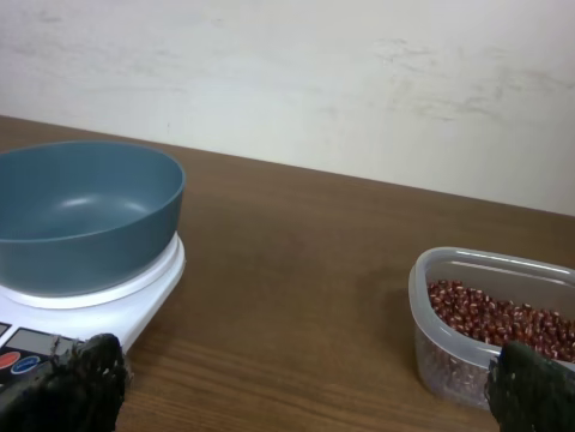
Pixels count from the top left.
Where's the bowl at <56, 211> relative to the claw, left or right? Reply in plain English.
Horizontally, the bowl at <56, 211> is offset from the gripper to the left.
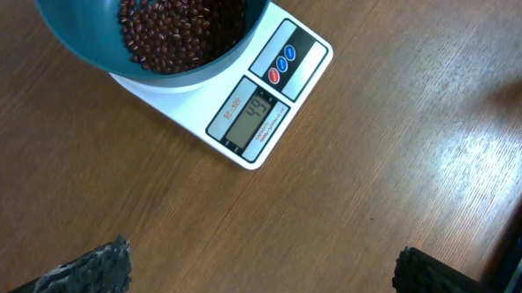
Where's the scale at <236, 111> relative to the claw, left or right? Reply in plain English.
Horizontally, the scale at <236, 111> is offset from the gripper to the left.
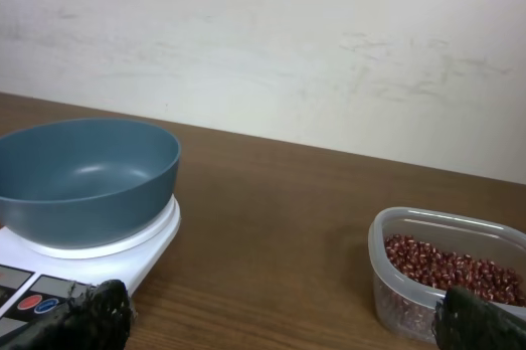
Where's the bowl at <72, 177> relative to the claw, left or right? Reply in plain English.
Horizontally, the bowl at <72, 177> is offset from the gripper to the left.
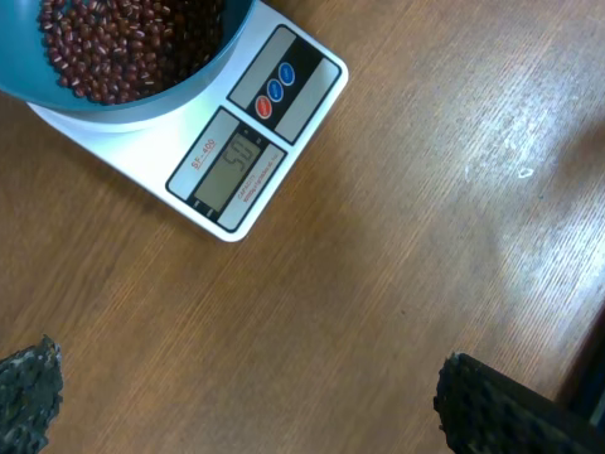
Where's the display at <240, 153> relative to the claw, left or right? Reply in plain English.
Horizontally, the display at <240, 153> is offset from the gripper to the left.
